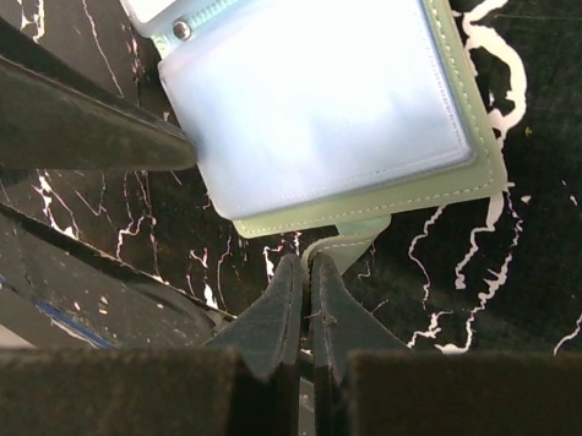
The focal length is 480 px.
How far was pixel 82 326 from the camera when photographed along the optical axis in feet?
1.083

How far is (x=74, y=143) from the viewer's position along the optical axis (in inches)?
6.30

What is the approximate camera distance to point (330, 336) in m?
0.086

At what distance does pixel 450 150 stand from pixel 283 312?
57 millimetres

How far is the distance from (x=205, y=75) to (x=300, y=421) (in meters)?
0.109

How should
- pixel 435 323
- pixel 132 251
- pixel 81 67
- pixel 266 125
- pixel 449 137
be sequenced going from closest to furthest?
1. pixel 449 137
2. pixel 266 125
3. pixel 435 323
4. pixel 81 67
5. pixel 132 251

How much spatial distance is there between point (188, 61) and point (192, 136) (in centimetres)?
2.5

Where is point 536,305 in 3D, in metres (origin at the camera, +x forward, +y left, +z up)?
(0.143, -0.075, -0.027)

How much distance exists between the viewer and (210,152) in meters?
0.162

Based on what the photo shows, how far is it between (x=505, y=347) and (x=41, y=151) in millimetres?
169

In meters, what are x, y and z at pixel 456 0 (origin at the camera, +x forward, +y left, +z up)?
(0.117, -0.042, 0.055)

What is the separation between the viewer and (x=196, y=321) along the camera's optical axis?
0.254 metres

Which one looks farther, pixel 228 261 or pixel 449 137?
pixel 228 261

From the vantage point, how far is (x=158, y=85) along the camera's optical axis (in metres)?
0.186

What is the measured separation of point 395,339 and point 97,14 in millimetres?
171

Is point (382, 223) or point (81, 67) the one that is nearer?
point (382, 223)

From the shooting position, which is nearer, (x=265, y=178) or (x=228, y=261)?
(x=265, y=178)

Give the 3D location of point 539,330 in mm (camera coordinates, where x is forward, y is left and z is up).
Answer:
(146, -78, -35)

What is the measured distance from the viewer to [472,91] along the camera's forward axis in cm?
11.3

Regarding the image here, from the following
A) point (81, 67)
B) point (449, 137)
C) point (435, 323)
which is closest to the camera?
point (449, 137)

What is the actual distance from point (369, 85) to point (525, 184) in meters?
0.051

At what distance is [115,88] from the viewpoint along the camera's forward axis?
0.658ft

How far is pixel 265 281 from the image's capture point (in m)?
0.205
